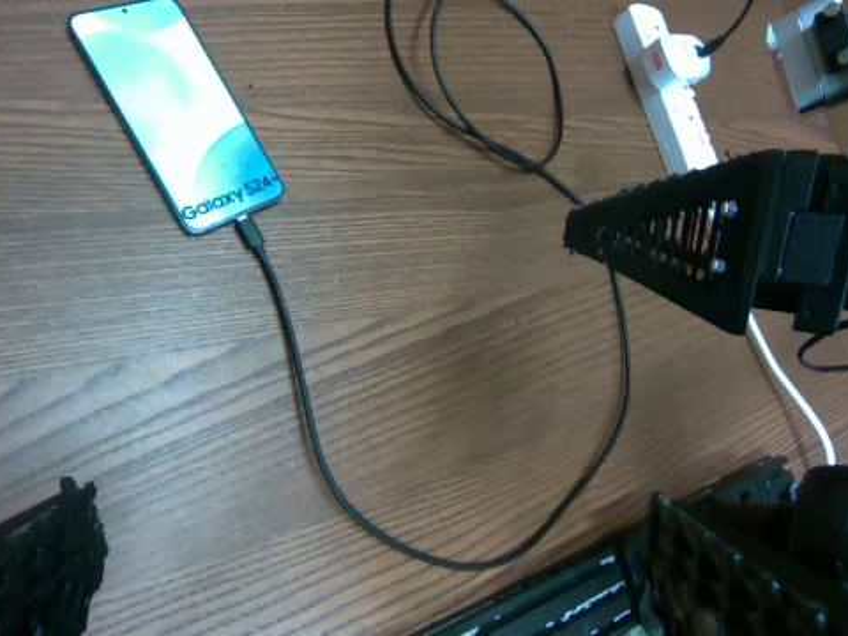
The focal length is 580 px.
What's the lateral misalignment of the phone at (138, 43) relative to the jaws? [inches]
6.1 left

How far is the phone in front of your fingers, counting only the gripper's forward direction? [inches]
13.4

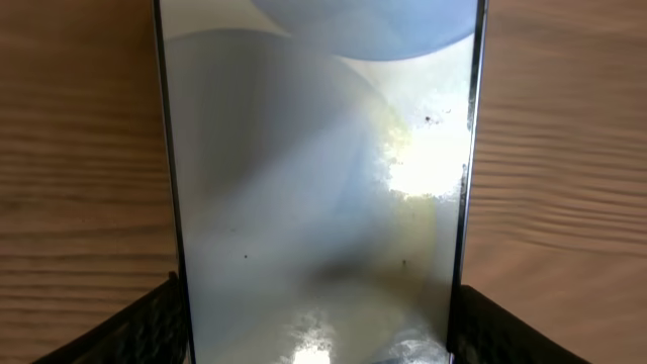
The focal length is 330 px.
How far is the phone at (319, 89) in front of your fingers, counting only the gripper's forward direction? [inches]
0.3

